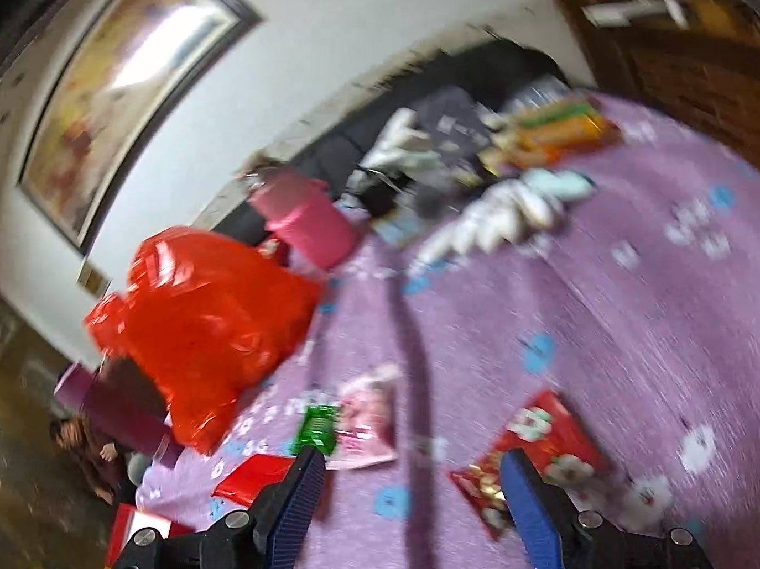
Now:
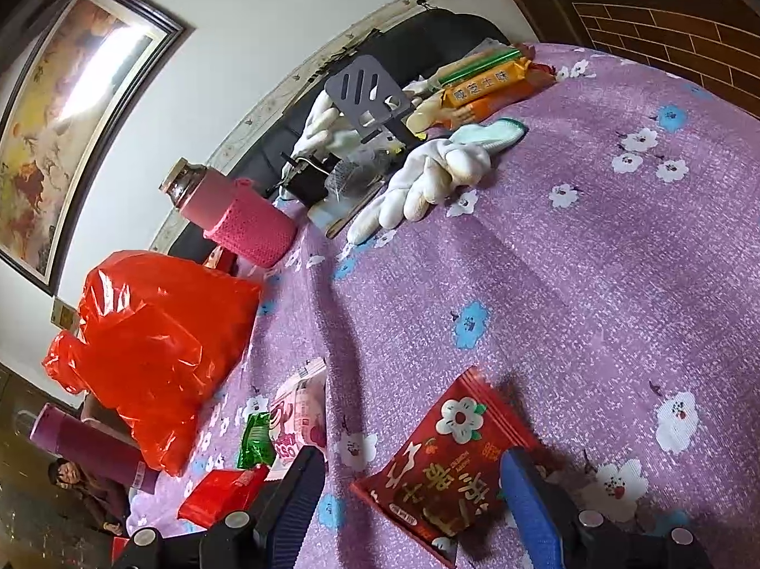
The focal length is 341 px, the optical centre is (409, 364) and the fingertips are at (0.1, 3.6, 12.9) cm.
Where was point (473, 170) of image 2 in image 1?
[548, 217]
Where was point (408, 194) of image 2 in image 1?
[484, 227]
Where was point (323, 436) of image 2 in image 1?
[394, 434]
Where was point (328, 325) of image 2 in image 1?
[402, 334]
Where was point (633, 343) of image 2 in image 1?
[669, 385]
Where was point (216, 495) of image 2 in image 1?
[257, 479]
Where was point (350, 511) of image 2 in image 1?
[416, 503]
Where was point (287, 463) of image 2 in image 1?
[351, 455]
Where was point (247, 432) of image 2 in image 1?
[305, 422]
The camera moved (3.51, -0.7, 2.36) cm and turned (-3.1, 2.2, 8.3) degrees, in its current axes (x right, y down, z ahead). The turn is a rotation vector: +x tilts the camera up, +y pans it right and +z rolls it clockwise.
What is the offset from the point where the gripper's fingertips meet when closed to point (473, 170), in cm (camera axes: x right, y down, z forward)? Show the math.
In image 1: (548, 217)
Lens distortion: too large to triangulate
Depth: about 19.1 cm
Right of the camera: about 4.2 cm
Down from the camera: about -12.5 cm
Offset = (right, down, depth) - fingertips = (4.2, -12.5, 19.1) - (0.1, 3.6, 12.9) = (4.1, -16.1, 6.2) cm
Is that point where the fingertips would close? no
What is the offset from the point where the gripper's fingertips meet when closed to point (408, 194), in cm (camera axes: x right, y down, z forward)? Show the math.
In image 1: (484, 227)
Lens distortion: too large to triangulate
Depth: about 23.5 cm
Right of the camera: about -0.1 cm
Down from the camera: about -12.9 cm
Offset = (right, down, depth) - fingertips = (-0.1, -12.9, 23.5) - (0.1, 3.6, 12.9) = (-0.2, -16.5, 10.6) cm
Is that point where the fingertips would close? no
